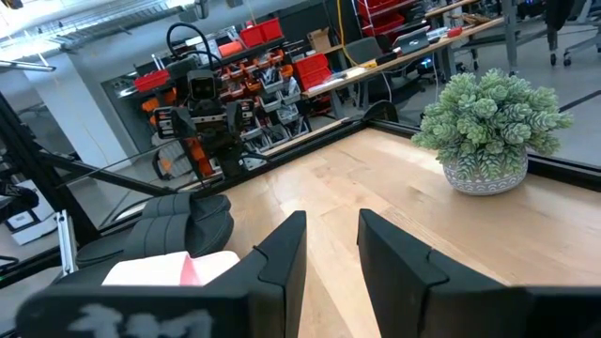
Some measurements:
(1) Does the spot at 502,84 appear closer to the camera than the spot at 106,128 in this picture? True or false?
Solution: True
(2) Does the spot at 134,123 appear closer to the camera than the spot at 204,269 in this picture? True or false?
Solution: False
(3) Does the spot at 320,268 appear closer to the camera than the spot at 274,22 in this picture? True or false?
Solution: True
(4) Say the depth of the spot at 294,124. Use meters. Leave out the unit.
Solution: 2.49
